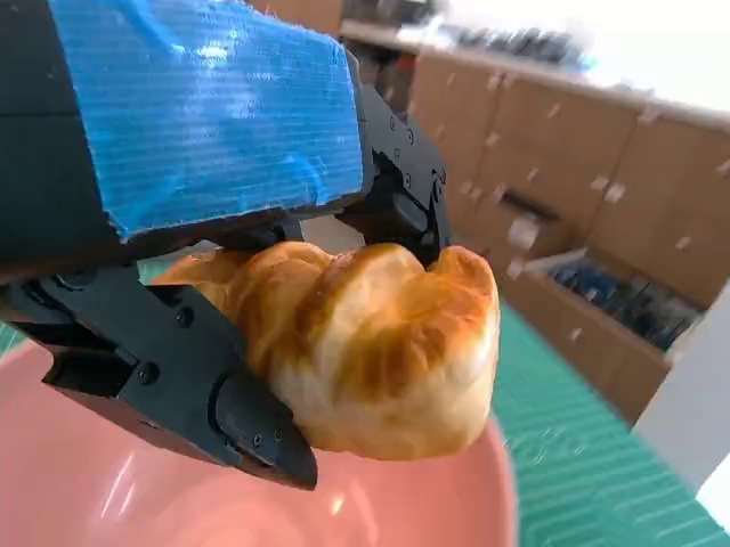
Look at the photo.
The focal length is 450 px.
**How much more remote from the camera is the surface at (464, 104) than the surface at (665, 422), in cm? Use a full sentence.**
From the camera, the surface at (464, 104) is more distant than the surface at (665, 422) by 134 centimeters.

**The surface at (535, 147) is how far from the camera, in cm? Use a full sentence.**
From the look of it, the surface at (535, 147) is 187 centimeters from the camera.

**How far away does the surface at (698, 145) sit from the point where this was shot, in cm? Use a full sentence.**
Seen from the camera, the surface at (698, 145) lies at a depth of 136 centimeters.

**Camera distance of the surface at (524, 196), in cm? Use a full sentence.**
From where the picture was taken, the surface at (524, 196) is about 194 centimeters away.

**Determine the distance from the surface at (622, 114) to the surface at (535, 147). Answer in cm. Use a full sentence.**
A straight line from the surface at (622, 114) to the surface at (535, 147) would be 37 centimeters long.

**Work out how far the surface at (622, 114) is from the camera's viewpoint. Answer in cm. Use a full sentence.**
Seen from the camera, the surface at (622, 114) lies at a depth of 155 centimeters.

